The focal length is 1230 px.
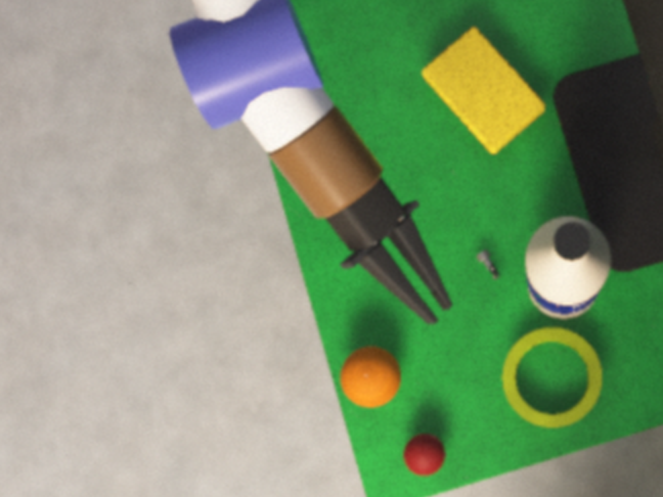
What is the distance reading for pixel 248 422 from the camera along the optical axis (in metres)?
2.157

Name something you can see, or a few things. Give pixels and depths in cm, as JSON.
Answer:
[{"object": "sponge", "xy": [483, 91], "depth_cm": 127.5}, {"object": "bottle", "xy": [565, 266], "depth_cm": 101.8}]

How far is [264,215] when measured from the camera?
86.73 inches

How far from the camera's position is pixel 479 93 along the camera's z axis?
1.276 m

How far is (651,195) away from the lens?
124.9cm

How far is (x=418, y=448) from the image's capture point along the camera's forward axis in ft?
4.009

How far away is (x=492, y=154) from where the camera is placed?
128.9cm

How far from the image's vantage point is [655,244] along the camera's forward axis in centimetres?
124.1
